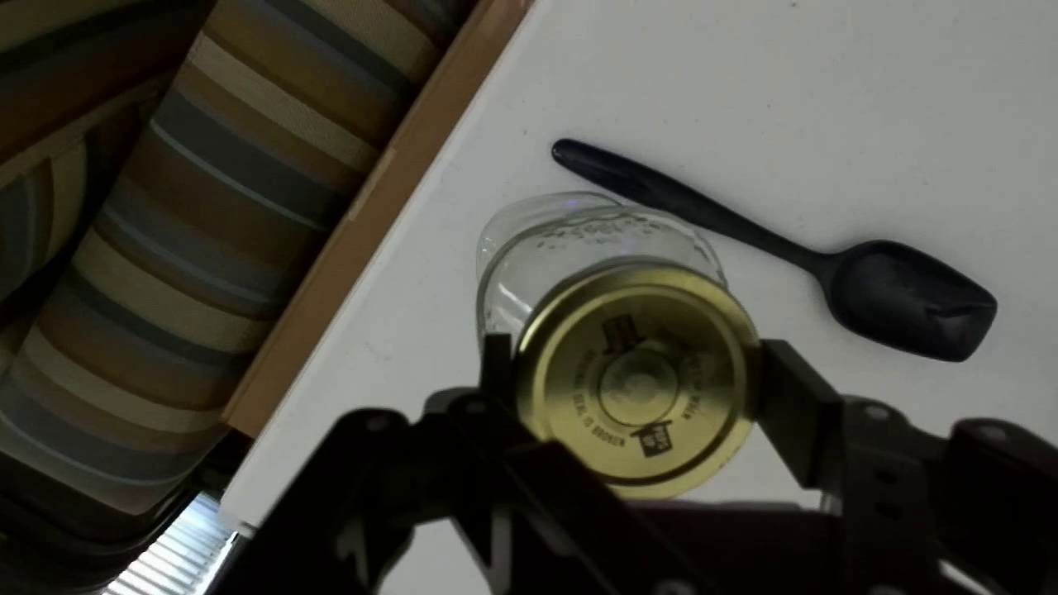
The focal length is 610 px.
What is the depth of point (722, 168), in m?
0.324
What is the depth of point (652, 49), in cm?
30.7
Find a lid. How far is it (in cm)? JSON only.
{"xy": [637, 344], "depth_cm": 15.1}
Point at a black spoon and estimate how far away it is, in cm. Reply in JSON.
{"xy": [905, 300], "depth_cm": 32.4}
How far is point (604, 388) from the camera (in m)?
0.151
